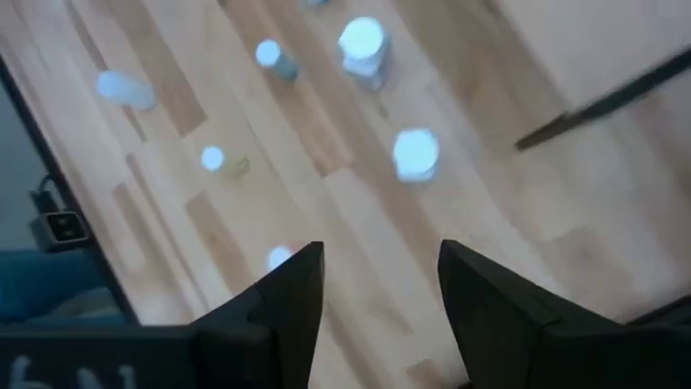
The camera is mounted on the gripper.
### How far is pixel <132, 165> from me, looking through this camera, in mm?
471

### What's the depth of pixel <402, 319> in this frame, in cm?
40.3

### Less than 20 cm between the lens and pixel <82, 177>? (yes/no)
No

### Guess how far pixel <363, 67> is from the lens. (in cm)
33.7

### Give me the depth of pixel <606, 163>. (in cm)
35.7

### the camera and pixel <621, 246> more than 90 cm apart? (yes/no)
No

